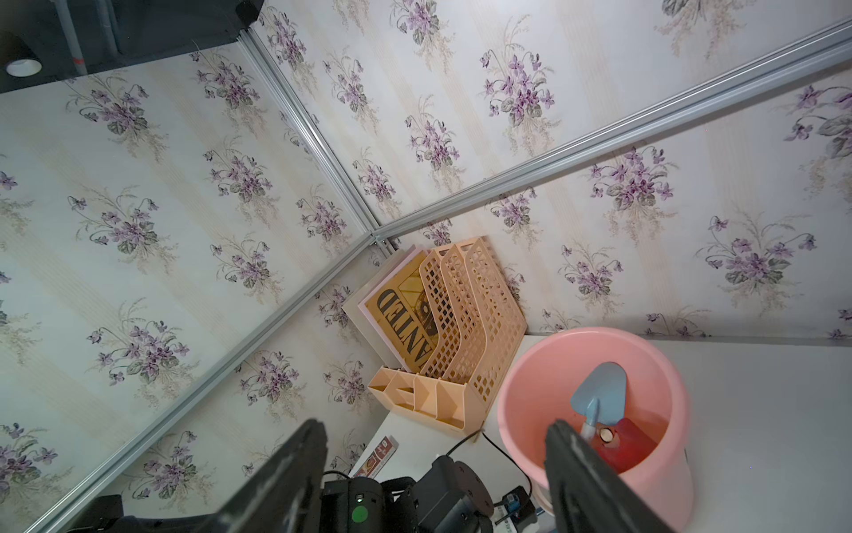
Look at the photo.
range to the pink bucket at (548, 372): 18.7 inches.
the pink bucket at (548, 372) L/R: Right.
